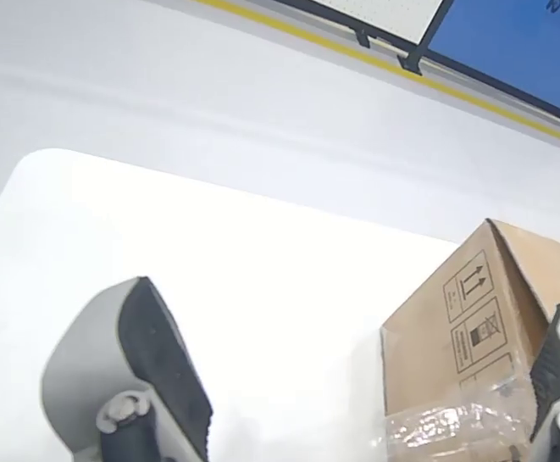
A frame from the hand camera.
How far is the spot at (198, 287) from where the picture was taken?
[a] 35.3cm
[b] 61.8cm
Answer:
a
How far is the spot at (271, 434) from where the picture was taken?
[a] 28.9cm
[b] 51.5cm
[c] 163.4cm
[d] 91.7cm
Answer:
a
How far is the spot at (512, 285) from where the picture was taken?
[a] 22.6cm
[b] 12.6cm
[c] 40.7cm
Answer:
a
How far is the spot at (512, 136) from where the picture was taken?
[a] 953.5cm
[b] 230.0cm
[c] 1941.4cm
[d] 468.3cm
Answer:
b
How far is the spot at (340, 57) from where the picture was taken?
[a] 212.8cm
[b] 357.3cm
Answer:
a
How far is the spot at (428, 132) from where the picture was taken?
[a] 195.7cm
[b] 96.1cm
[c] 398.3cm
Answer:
a
